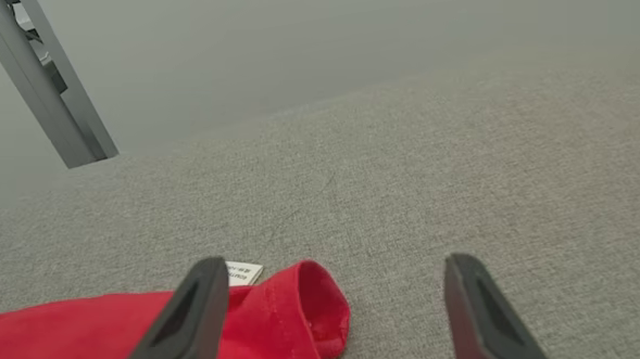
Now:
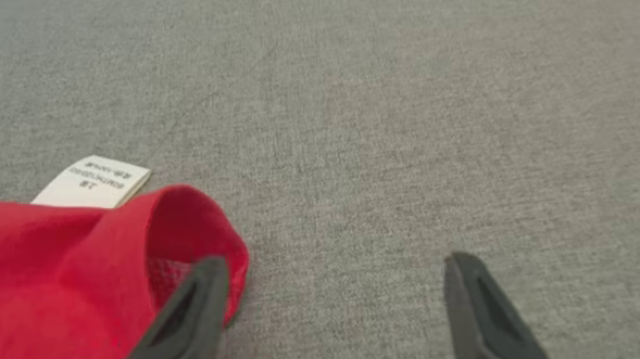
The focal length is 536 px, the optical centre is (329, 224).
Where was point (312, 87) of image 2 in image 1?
[367, 199]
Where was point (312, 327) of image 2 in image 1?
[398, 352]
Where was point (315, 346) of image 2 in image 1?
out of view
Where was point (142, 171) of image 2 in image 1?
[257, 267]
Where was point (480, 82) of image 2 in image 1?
[487, 184]
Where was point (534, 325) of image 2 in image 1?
[551, 335]
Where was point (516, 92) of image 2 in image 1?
[514, 188]
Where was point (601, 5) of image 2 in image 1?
[566, 123]
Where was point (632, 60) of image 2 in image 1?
[594, 157]
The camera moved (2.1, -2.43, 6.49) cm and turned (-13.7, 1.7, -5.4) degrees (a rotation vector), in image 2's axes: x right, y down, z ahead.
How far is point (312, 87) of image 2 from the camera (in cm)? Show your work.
In image 1: (367, 199)
Lens distortion: small
Without the rotation = (367, 199) rotated by (13.7, -1.7, 5.4) degrees = (361, 70)
Disparity in x = 361 - 312 = 49 px
Pixels from centre = 361 - 329 = 32 px
Depth = (focal length * move right - pixels from centre * move ahead) / disparity = (536 * 2.1 - 32 * 6.49) / 49 = (1125.6 - 207.68) / 49 = 917.92 / 49 = 18.7 cm
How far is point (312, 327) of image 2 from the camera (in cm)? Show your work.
In image 1: (398, 352)
Lens distortion: small
Without the rotation = (398, 352) rotated by (13.7, -1.7, 5.4) degrees = (374, 226)
Disparity in y = 226 - 327 = -101 px
Pixels from centre = 226 - 224 = 2 px
Depth = (focal length * move down - pixels from centre * move ahead) / disparity = (536 * (-2.43) - 2 * 6.49) / (-101) = (-1302.48 - 12.98) / (-101) = -1315.46 / (-101) = 13.0 cm
